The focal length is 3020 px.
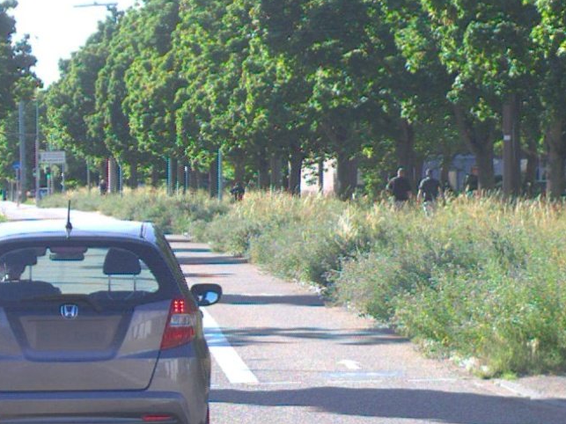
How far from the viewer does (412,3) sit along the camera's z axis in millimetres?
75167

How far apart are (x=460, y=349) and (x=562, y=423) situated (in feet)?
25.0

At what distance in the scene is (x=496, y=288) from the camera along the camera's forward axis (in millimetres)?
28494

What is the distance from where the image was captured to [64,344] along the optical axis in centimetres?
1702

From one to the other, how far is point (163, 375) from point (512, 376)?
9.66 meters

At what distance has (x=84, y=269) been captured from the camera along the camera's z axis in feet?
56.0

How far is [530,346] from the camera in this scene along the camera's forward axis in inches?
1049

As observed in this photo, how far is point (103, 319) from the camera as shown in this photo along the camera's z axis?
16.9 metres

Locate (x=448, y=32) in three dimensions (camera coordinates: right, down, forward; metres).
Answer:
(4.09, -4.43, 74.81)

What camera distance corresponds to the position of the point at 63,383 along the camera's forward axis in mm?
16988

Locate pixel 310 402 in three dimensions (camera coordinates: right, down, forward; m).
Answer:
(0.22, 1.50, 23.98)

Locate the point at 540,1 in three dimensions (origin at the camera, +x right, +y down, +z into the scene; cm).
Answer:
(504, -409, 5914)

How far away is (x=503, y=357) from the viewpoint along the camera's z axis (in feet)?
88.5

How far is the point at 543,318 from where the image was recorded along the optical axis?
87.4 ft
